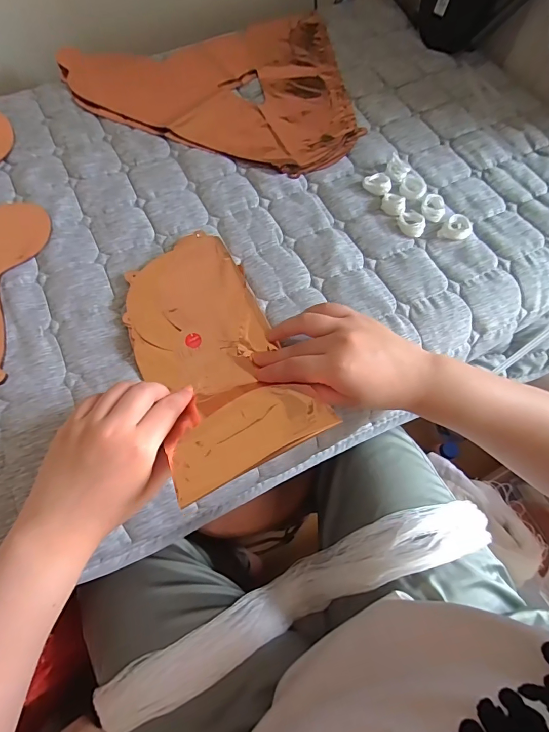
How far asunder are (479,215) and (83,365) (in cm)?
46.0

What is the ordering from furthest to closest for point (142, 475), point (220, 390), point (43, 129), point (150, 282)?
point (43, 129) > point (150, 282) > point (220, 390) > point (142, 475)

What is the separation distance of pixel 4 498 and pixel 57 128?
46.4 centimetres

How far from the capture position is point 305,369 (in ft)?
1.073

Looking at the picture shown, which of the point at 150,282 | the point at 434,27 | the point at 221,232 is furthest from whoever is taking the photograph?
the point at 434,27

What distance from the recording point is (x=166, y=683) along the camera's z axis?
1.384 ft

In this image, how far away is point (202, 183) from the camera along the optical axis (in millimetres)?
476

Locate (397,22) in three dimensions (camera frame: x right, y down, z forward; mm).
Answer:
(193, -537, 607)

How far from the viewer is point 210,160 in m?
0.487

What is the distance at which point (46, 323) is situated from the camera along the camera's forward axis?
393mm

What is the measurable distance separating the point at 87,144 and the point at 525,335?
0.661m

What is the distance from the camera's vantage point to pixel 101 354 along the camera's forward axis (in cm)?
37.6

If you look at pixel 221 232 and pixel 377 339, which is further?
pixel 221 232

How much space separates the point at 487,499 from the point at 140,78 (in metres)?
0.810

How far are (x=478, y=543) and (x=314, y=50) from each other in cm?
71.8

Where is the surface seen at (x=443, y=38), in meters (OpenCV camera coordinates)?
(0.244, -0.474, 0.562)

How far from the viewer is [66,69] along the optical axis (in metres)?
0.553

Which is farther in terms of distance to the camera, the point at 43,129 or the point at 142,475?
the point at 43,129

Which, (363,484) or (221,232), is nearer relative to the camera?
(221,232)

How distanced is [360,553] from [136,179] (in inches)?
21.66

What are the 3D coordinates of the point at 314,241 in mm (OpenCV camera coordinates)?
(45, -139, 434)

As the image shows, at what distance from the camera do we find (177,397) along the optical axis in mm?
334

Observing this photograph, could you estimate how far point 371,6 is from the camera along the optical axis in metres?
0.630
